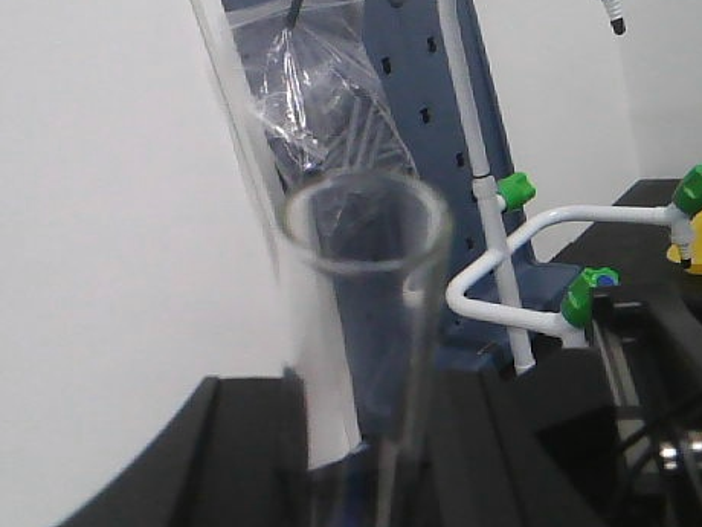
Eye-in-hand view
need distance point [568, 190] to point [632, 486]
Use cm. The distance is about 113.0 cm.
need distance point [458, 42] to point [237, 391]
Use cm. The distance is about 73.6 cm.
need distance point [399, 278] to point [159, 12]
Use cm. The distance is about 71.7 cm.
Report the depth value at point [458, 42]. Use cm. 79.1 cm from the camera.
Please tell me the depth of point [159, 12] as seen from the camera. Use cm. It's 73.3 cm away.
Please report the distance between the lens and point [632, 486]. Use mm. Depth: 241 mm.
